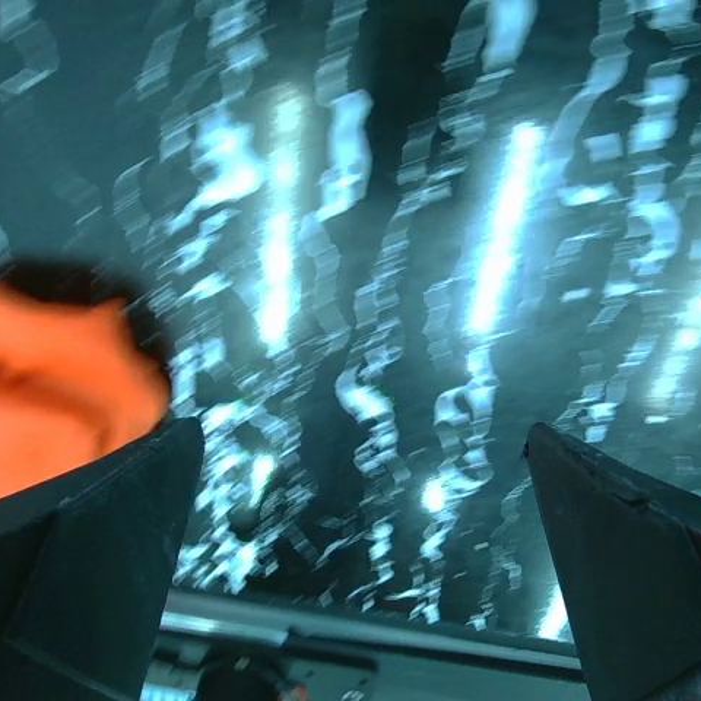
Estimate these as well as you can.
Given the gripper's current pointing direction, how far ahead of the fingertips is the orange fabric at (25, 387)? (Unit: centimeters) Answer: 8.5cm
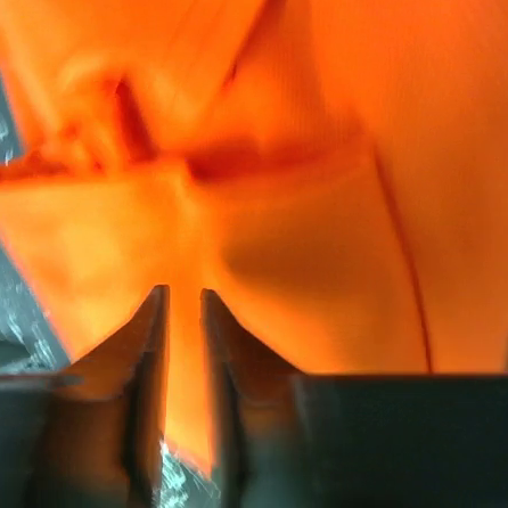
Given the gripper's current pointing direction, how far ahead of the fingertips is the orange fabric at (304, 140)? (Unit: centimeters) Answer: 1.0cm
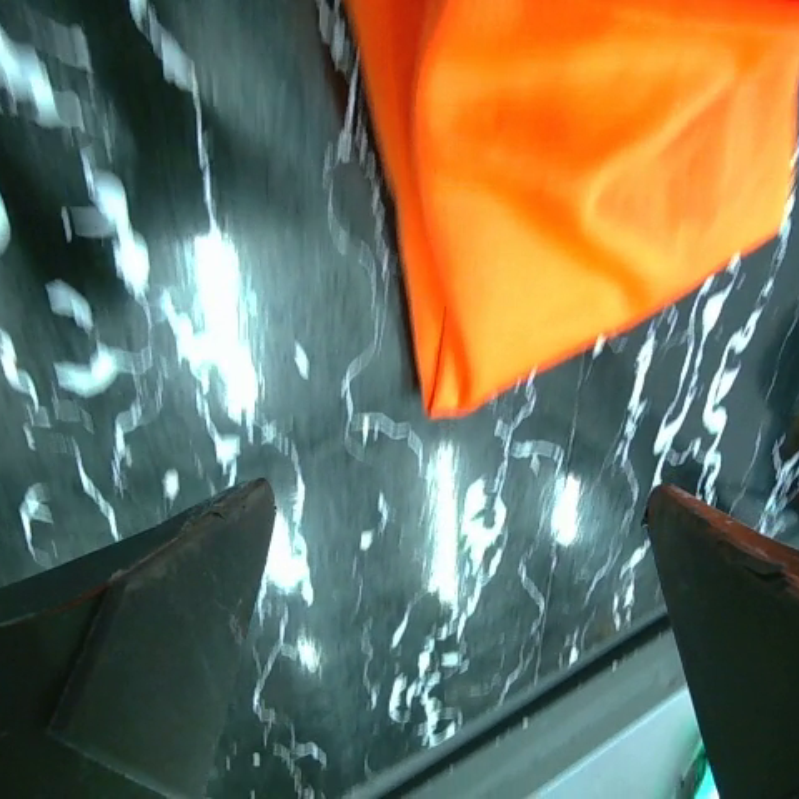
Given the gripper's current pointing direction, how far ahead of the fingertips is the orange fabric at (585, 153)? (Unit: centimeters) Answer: 9.6cm
